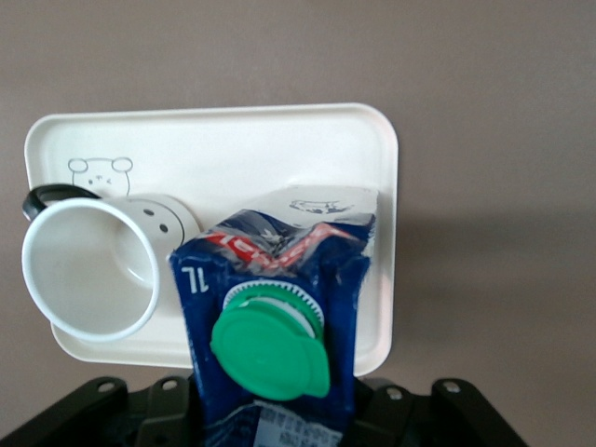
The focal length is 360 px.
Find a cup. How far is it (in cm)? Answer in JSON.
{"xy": [96, 269], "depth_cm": 28.8}
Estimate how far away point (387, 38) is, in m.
0.265
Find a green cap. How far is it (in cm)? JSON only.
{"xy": [267, 346], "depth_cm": 8.9}
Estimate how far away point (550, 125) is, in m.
0.261
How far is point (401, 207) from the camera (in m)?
0.285
